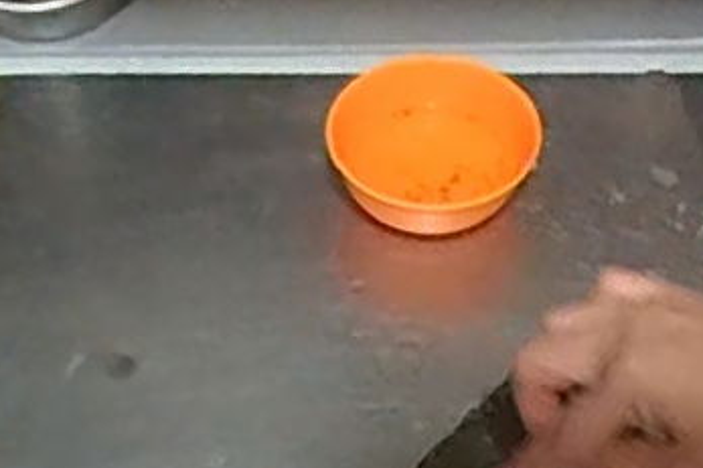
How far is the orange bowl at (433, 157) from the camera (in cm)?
61.6
